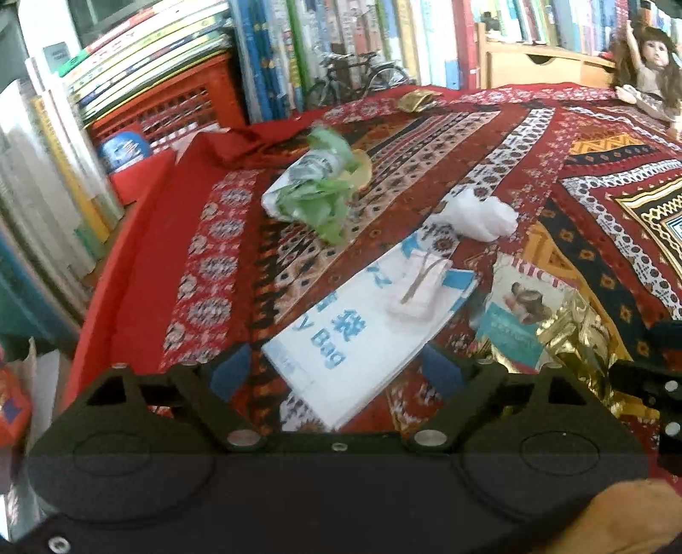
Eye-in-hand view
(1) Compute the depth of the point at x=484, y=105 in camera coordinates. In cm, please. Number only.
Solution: 39.2
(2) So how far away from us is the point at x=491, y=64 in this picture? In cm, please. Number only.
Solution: 39.5
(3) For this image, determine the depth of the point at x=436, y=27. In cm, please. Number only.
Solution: 38.0
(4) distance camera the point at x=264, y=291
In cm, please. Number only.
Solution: 20.8
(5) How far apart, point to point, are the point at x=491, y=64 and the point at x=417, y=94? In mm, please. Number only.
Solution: 165
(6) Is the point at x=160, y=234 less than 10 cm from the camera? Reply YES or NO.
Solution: NO.
